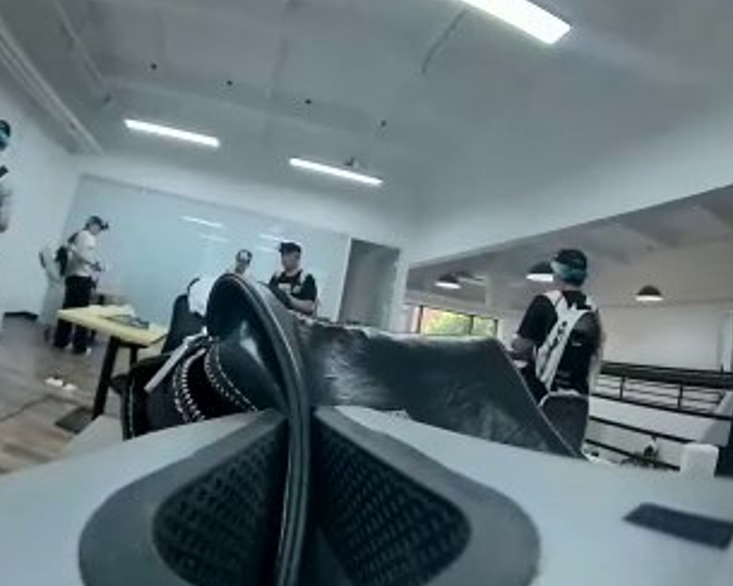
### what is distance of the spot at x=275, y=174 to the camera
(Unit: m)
Depth: 5.304 m.

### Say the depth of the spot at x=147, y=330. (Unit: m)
Roughly 2.038 m.

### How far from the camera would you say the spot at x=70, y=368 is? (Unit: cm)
The depth is 270.2 cm.

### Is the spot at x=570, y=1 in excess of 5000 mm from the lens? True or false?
false

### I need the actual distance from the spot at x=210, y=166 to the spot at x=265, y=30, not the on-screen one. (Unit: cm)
Estimated: 251.3 cm.

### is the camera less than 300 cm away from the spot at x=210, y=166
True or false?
false

